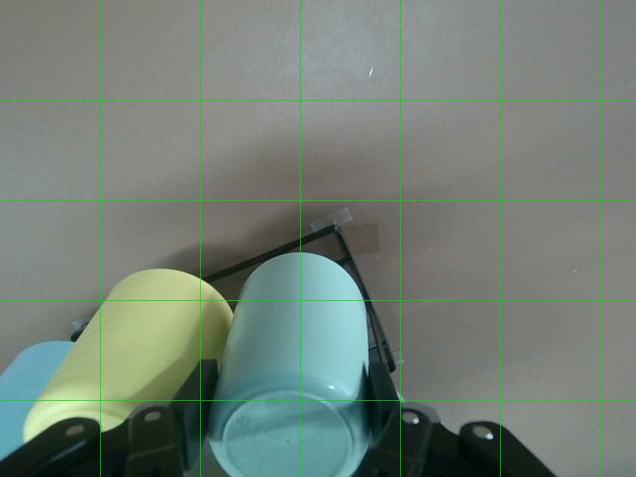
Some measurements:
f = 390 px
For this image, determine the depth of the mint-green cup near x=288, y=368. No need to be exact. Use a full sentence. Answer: The mint-green cup near x=288, y=368 appears at a camera distance of 0.14 metres.
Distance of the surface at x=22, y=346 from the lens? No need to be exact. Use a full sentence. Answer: The z-distance from the camera to the surface at x=22, y=346 is 0.31 metres.
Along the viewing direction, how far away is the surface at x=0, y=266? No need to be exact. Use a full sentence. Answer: Looking through the camera, the surface at x=0, y=266 is about 0.29 metres away.
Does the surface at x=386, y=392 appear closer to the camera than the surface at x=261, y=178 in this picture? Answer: Yes
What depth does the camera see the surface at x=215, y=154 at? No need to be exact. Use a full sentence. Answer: The camera sees the surface at x=215, y=154 at a depth of 0.27 metres.
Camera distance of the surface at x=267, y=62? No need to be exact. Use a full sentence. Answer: From the lens, the surface at x=267, y=62 is about 0.25 metres away.
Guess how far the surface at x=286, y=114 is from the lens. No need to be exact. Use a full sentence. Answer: The distance from the camera to the surface at x=286, y=114 is 0.26 metres.
